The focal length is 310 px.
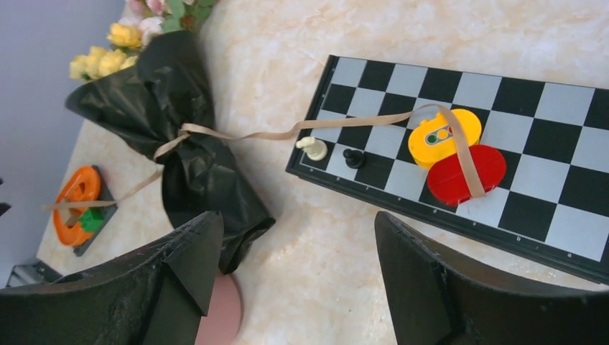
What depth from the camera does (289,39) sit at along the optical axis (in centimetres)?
47.7

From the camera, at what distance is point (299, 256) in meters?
0.393

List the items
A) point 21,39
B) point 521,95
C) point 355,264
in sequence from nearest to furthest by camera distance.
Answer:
1. point 521,95
2. point 355,264
3. point 21,39

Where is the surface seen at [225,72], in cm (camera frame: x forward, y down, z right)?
(52.2, -17.2, -13.4)

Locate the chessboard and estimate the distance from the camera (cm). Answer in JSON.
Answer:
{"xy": [546, 108], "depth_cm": 27.8}

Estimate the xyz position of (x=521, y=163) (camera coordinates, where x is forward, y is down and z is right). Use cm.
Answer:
(27.8, -1.0, 19.5)

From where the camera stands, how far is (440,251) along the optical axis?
0.311 ft

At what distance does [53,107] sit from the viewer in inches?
26.75

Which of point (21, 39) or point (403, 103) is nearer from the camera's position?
point (403, 103)

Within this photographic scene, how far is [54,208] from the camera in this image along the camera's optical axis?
58.4 centimetres

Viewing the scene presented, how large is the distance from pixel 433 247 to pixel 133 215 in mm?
567

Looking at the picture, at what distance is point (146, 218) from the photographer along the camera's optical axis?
53.0 centimetres

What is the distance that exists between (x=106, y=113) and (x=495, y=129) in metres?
0.538

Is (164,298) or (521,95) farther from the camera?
(521,95)

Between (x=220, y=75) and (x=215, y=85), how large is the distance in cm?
1.8

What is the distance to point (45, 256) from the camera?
0.638 meters

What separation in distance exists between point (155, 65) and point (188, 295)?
1.501ft

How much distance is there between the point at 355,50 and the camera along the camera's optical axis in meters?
0.421
